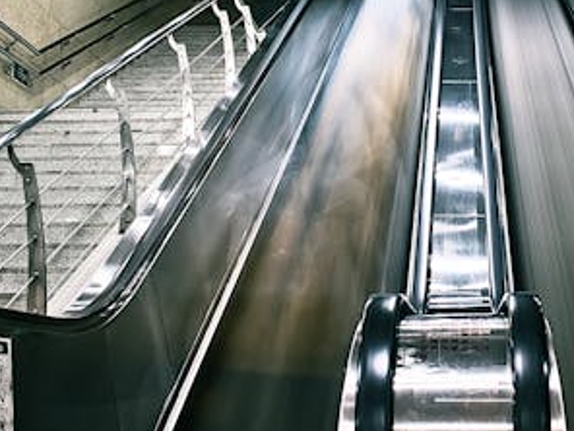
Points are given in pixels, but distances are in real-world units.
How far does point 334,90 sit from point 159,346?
4.26 meters

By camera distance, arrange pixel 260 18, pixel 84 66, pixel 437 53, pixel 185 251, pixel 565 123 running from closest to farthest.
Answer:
pixel 185 251 < pixel 565 123 < pixel 437 53 < pixel 84 66 < pixel 260 18

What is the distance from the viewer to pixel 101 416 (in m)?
3.38

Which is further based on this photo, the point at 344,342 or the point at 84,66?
the point at 84,66

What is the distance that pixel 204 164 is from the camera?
16.9 ft

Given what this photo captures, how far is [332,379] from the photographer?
4.09 metres

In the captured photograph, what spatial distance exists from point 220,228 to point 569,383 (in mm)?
2191

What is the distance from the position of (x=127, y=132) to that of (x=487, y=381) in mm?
3192

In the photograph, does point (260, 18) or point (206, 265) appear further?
point (260, 18)

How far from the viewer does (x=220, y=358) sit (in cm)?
439

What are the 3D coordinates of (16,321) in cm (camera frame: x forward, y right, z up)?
(288, -79, -31)

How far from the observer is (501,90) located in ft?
25.5

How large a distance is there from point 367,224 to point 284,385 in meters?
1.82

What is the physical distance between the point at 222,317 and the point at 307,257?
28.6 inches

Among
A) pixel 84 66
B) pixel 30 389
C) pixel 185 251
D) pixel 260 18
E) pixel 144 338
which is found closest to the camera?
pixel 30 389

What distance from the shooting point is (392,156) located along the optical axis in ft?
21.6

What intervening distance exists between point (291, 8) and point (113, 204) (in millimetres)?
4928

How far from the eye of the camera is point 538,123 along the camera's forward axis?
22.7 ft

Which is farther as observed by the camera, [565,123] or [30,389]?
[565,123]

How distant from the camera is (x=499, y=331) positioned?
255cm

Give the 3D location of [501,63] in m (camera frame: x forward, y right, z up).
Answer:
(8.50, 2.03, 1.45)

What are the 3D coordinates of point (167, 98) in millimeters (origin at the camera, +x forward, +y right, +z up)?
(9172, -1124, 1132)

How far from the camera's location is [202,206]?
16.3ft
